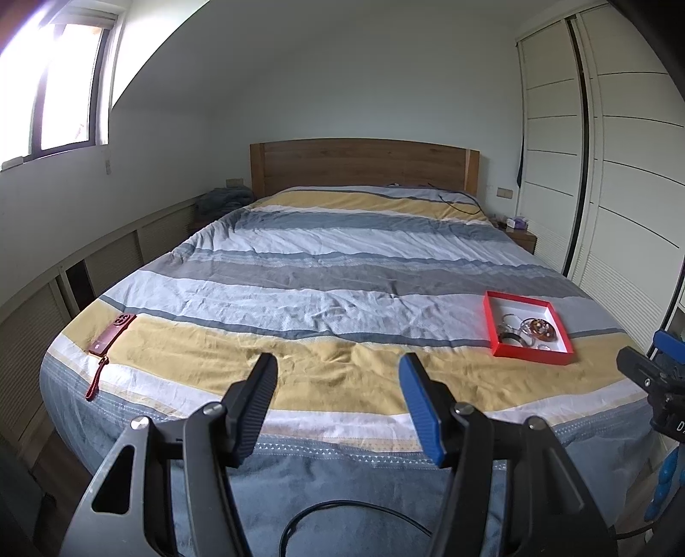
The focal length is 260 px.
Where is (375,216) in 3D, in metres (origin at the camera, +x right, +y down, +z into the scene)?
(0.205, -0.402, 1.425)

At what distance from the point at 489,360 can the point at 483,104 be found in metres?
2.22

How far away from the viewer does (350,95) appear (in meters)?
1.66

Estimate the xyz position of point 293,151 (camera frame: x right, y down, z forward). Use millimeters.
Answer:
(-360, -1085, 1864)

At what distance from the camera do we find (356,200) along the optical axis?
161.5 cm

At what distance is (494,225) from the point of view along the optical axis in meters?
1.84

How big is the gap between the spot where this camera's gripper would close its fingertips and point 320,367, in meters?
0.32

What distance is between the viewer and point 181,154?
1.55m

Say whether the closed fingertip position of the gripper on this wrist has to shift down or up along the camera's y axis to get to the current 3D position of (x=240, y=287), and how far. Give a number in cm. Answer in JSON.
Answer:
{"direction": "up", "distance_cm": 3.7}

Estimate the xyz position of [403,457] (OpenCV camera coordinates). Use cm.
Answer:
(8.3, 21.6, 28.0)

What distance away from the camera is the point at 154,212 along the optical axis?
4.638 feet

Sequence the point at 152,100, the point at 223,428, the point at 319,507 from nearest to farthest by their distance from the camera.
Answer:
the point at 223,428 < the point at 319,507 < the point at 152,100

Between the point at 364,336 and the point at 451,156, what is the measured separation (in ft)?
6.21

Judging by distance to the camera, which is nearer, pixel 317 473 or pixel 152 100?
pixel 317 473

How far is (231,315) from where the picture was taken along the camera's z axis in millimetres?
564

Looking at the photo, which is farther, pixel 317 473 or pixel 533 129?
pixel 533 129

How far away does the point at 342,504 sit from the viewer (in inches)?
8.43

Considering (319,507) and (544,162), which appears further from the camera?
(544,162)

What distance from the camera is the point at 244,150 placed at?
1.90 m

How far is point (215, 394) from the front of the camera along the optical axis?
1.207 ft

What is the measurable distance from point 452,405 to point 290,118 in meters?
2.23

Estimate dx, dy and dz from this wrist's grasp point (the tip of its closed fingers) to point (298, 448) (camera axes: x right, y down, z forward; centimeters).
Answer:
(-5.0, 16.3, 14.9)

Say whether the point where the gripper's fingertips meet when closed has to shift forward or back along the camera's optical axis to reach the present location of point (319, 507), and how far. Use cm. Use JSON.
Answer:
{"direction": "forward", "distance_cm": 8.0}

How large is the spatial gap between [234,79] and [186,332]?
2.25 metres

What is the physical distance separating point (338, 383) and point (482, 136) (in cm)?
226.1

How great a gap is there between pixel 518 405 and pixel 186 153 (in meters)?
2.32

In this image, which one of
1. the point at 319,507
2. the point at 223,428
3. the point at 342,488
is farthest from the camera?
the point at 342,488
